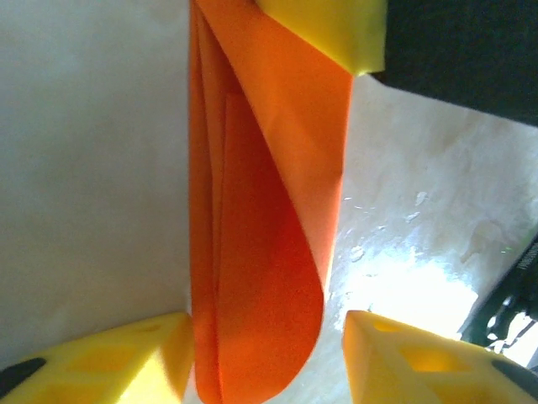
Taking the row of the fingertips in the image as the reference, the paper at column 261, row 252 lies above it.
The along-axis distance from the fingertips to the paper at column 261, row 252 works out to 13 millimetres.
